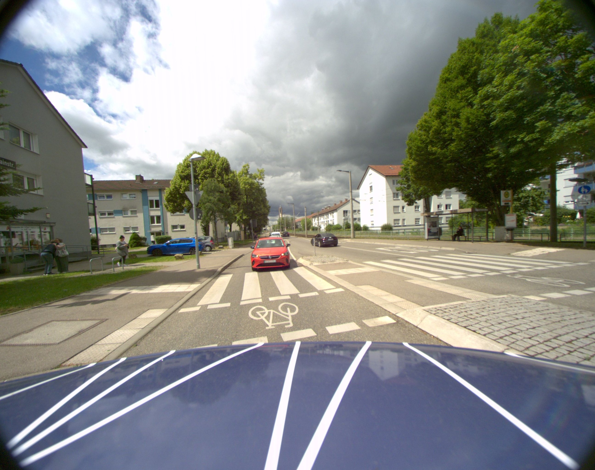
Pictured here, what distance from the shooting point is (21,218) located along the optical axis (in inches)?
297

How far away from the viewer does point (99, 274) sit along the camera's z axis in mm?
10143

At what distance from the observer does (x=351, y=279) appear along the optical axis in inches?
271

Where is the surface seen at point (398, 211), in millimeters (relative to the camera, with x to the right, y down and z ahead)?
(20446, -5394, 42873)

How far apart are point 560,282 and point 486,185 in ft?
36.7

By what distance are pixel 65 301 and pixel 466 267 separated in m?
12.9

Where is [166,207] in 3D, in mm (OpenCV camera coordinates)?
(-18164, -4139, 28693)

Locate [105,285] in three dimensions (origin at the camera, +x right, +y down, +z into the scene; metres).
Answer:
(-6.53, 1.64, 7.07)

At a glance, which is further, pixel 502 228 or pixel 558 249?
pixel 502 228

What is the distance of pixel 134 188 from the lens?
107 ft

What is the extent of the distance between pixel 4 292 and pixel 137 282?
414 cm

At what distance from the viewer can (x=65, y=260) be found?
10.1 m

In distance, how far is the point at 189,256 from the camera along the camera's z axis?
54.3 feet

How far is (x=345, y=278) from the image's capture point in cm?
701

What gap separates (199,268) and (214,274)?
138cm

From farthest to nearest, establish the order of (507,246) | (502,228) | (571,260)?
(502,228)
(507,246)
(571,260)

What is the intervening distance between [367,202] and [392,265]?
44.7 meters

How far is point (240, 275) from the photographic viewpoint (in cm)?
894

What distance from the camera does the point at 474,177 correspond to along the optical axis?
14393mm

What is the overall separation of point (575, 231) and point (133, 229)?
5331 cm

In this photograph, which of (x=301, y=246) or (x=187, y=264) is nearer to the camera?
(x=187, y=264)

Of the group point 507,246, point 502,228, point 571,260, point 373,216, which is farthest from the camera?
point 373,216

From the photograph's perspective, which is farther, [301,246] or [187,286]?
[301,246]
